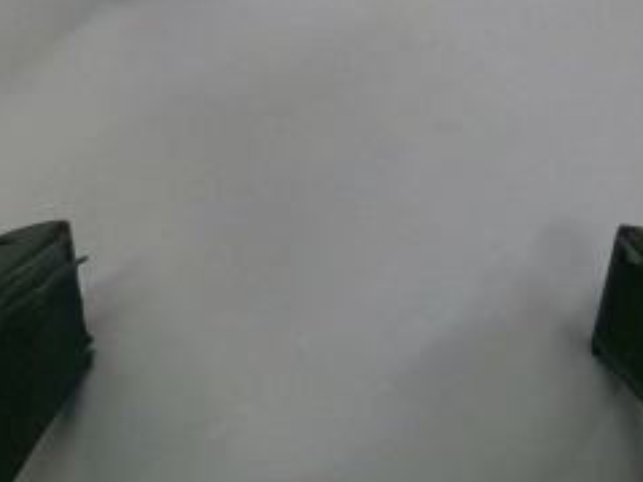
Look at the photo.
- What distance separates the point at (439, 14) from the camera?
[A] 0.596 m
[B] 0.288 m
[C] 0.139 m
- C
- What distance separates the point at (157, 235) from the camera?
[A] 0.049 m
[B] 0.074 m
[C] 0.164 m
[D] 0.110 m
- D
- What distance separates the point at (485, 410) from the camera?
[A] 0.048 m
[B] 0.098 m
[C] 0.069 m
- B
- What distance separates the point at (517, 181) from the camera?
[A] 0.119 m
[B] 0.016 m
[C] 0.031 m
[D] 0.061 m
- A
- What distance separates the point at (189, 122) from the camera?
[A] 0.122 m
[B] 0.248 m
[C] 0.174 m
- A
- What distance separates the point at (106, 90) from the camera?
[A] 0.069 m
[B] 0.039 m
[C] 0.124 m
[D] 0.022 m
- C
